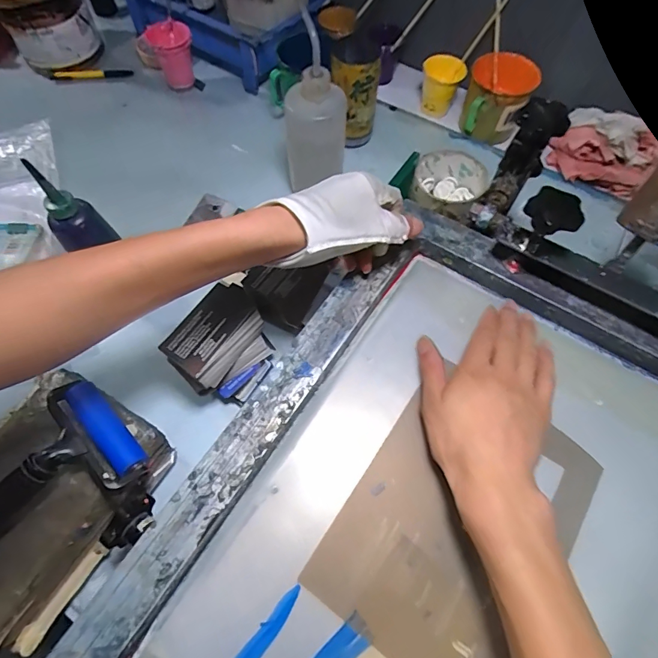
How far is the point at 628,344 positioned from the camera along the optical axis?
1.214 feet

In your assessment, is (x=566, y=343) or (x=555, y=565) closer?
(x=555, y=565)

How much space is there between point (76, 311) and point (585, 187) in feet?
2.258

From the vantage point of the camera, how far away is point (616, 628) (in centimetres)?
29.4

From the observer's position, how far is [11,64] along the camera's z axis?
765mm

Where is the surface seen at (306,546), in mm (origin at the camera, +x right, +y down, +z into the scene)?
(-18, 178, 337)

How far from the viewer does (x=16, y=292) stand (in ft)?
0.844

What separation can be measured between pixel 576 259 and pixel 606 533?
9.02 inches

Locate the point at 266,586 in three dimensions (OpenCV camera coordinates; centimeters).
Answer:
(-5.0, 20.3, 32.5)

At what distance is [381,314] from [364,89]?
35.0cm

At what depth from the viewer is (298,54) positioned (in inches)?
23.08

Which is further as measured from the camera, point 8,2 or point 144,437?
point 8,2

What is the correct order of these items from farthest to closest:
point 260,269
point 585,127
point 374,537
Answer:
point 585,127, point 260,269, point 374,537

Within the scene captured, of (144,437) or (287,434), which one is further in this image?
(144,437)

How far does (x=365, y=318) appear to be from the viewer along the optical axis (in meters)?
0.401

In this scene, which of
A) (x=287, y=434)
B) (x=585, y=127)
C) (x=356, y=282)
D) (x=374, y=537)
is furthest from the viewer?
(x=585, y=127)

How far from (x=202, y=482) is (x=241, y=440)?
42mm

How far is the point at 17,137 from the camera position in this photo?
25.94 inches

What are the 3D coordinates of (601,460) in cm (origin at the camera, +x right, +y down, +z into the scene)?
(23.0, 11.1, 34.6)

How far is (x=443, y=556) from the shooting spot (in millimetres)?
313

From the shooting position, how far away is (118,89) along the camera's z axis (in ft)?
2.390

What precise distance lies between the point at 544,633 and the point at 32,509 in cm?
40.3

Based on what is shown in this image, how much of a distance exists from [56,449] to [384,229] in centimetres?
33.5
